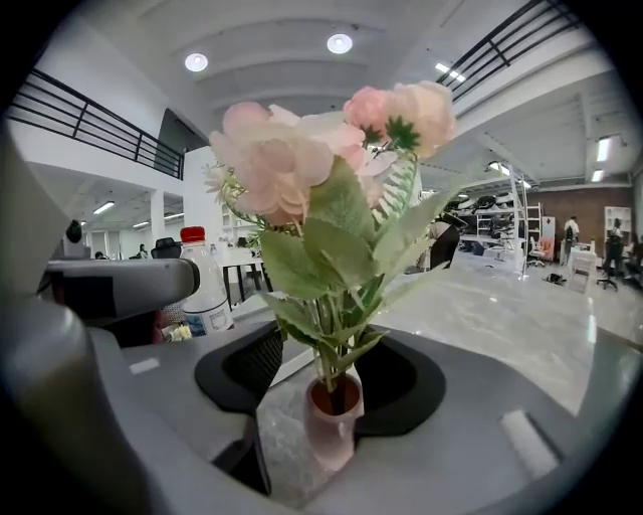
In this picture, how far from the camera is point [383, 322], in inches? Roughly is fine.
13in
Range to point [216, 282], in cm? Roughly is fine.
18cm
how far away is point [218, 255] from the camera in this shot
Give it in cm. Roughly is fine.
140cm
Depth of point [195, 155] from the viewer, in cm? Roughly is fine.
301cm
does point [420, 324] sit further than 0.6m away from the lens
No
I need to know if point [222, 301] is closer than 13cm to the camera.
No
